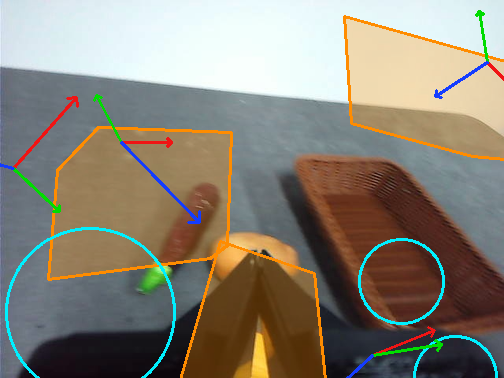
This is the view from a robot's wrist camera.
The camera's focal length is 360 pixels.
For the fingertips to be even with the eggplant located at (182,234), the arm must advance 23.1 cm.
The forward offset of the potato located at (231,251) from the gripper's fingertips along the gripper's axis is 20.3 cm.
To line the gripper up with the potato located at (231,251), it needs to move 2.7 cm left.
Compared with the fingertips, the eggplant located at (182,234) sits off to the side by 8.2 cm left.
